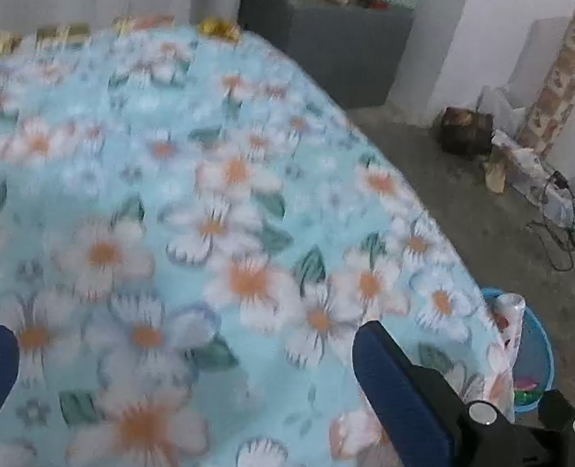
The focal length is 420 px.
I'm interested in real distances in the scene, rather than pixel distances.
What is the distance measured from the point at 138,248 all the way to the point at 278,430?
0.144 m

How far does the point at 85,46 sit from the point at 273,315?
42.0 cm

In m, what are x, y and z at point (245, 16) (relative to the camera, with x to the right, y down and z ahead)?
(-0.111, -0.720, 1.266)

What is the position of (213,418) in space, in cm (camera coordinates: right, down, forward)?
(-3.3, 9.5, 19.7)

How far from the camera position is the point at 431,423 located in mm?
75

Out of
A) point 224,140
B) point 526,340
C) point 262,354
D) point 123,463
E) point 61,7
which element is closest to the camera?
point 123,463

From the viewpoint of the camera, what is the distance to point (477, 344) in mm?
295

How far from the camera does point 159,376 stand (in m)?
0.205

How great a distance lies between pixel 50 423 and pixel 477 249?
3.952 ft

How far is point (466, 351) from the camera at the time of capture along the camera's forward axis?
0.937 feet

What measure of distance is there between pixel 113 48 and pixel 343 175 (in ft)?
1.019

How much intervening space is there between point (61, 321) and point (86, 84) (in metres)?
0.280

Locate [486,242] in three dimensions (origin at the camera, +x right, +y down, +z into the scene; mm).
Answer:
(625, 32, 1200)

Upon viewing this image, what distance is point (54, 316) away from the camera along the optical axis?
0.208 metres

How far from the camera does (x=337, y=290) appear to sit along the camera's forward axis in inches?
11.28

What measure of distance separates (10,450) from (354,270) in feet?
0.811

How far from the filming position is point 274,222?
0.314m

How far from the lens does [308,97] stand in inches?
18.36

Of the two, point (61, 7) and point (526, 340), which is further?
point (61, 7)

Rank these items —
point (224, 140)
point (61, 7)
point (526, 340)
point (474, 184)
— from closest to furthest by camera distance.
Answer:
point (224, 140), point (526, 340), point (61, 7), point (474, 184)

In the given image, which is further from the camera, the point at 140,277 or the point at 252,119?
the point at 252,119

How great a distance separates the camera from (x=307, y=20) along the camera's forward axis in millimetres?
1130

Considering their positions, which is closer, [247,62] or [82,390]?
[82,390]
